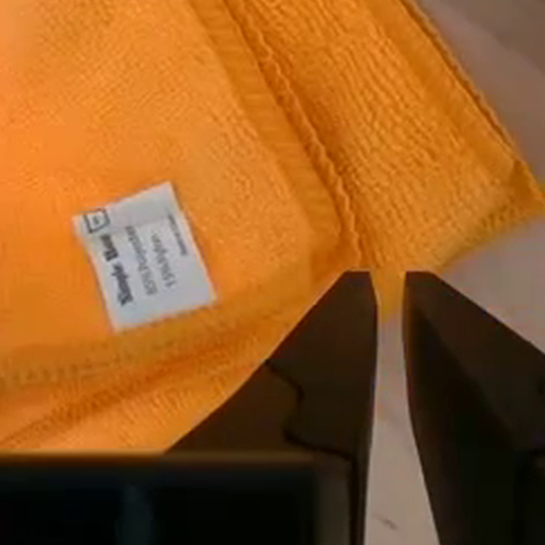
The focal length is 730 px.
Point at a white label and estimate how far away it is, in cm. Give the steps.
Position in the image: (149, 259)
Endpoints: (122, 200), (166, 318)
Size in the image = √((166 - 122)² + (318 - 200)²) = 126 px
True size ≈ 2.5 cm
Depth = focal length × true size / size in the image = 730 × 2.5 / 126 = 14.5 cm
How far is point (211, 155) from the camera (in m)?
0.139
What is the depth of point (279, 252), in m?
0.136
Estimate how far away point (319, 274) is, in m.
0.137
